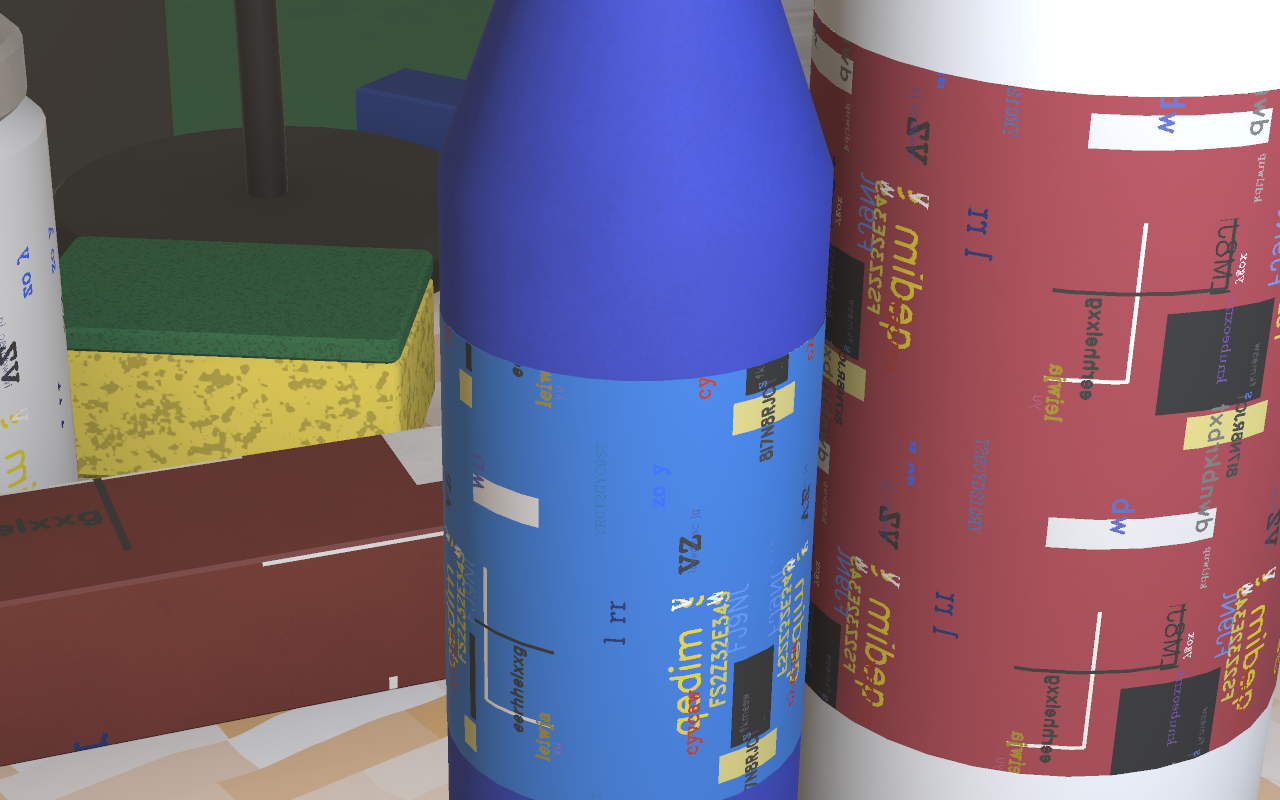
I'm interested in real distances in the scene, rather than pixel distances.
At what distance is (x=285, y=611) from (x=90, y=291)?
139mm

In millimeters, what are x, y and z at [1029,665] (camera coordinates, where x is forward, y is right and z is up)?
(368, 62, -42)

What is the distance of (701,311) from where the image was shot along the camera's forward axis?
12.99 inches

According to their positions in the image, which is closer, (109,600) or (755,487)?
(755,487)

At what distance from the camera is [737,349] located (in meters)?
0.335

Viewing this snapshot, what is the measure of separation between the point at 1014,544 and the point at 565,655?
7.2 centimetres

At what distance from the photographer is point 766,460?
347mm

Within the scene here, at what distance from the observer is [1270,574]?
1.238 feet

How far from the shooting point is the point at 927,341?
35.4cm

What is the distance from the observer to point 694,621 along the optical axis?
35.2cm

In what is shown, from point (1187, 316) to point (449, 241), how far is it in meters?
0.110

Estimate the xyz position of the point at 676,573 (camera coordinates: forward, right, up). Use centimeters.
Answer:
(34.7, 0.5, -2.6)

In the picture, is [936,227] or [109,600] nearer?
[936,227]

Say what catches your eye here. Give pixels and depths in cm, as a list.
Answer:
- sponge (240,348): 53.5 cm

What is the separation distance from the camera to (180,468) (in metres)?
0.480

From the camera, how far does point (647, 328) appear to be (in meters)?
0.329

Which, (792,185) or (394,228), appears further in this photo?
(394,228)

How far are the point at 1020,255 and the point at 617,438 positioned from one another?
0.214 feet
